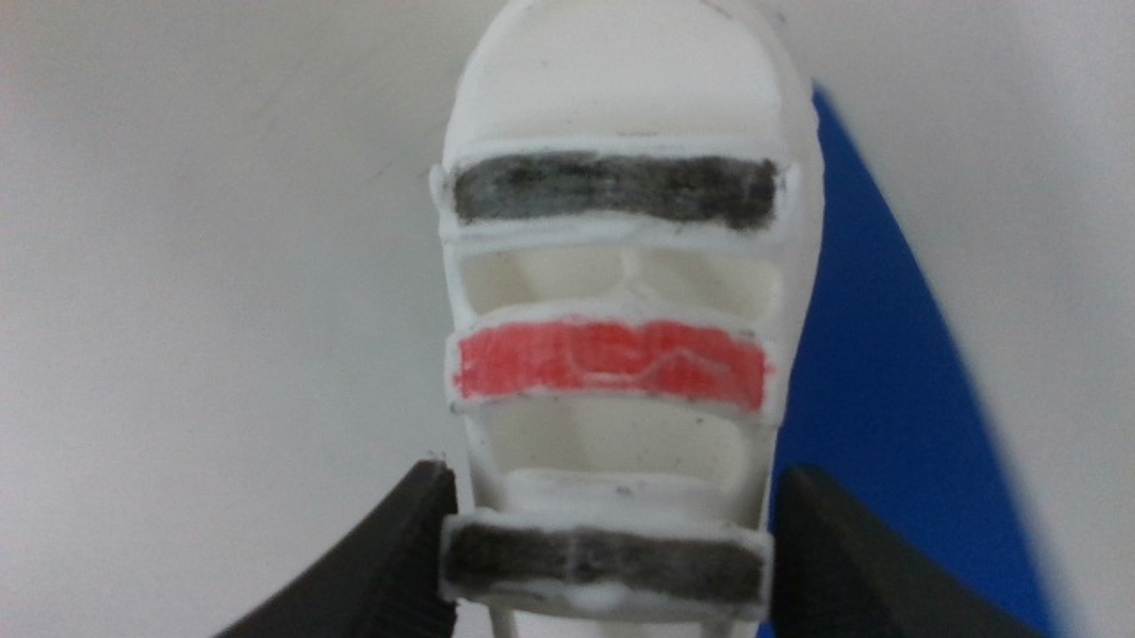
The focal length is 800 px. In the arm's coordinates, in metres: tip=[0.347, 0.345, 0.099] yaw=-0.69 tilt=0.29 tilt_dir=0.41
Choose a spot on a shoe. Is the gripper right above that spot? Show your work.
Shoe: at (610, 319)
Where the gripper would land: (605, 539)
Error right in the image ≈ -0.004 m
Error up in the image ≈ 0.034 m
Image right, in the arm's axes = (cos(yaw), sin(yaw)) = (cos(-0.69), sin(-0.69)) = (0.771, -0.637)
Image up, in the arm's axes = (-sin(yaw), cos(yaw)) = (0.637, 0.771)
Move = error right × image right + error up × image up = -0.004 × (0.771, -0.637) + 0.034 × (0.637, 0.771) = (0.019, 0.029) m
Goal = tip + move = (0.347, 0.345) + (0.019, 0.029) = (0.366, 0.374) m
Length of the move = √(0.019² + 0.029²) = 0.035 m
Lined up (within 0.02 m)? 0.035 ≥ 0.02, so no
